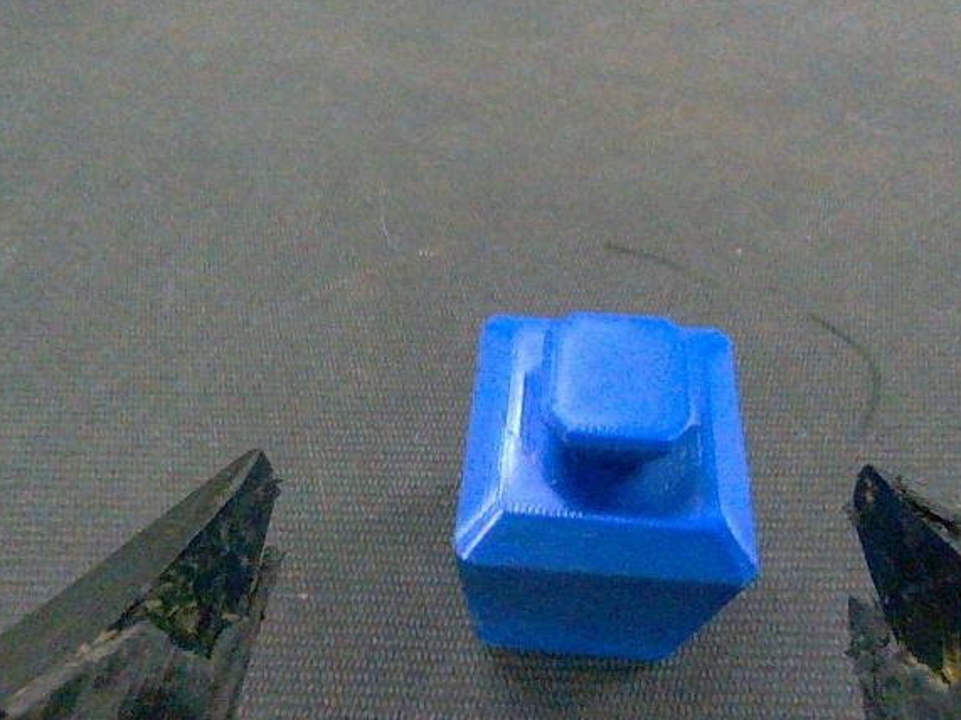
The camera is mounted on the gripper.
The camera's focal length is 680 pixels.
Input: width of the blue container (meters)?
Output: 0.04
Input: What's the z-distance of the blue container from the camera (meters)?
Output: 0.10
